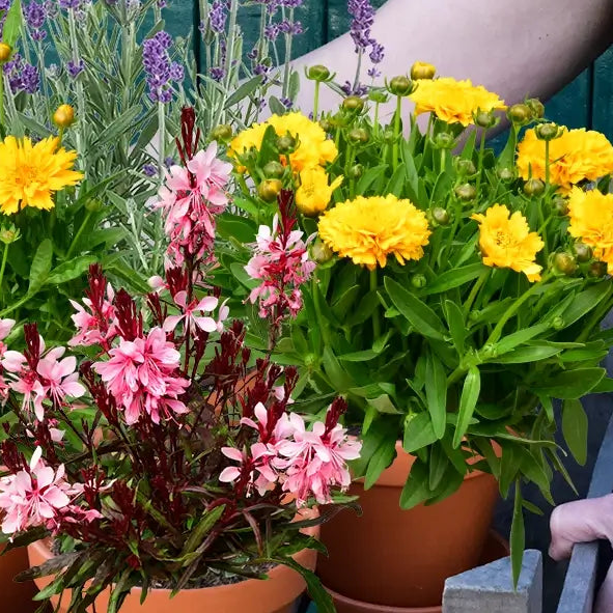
A string stretched from the gaura plant at pixel column 158, row 434 to the terracotta pot rim at pixel column 207, row 597 would measure 84 millimeters.
The depth of the terracotta pot rim at pixel column 207, row 597 is 1041 millimeters.
The difference in camera distance, pixel column 503, row 72 minus the gaura plant at pixel column 158, row 434, is 370 millimeters.
Pixel column 100, row 324 appears at a camera distance of 969 millimeters.
The depth at pixel column 335, row 534 is 1165 millimeters.
The 3D distance between pixel column 503, row 72 and pixel column 391, row 293 comes to 402 millimeters.
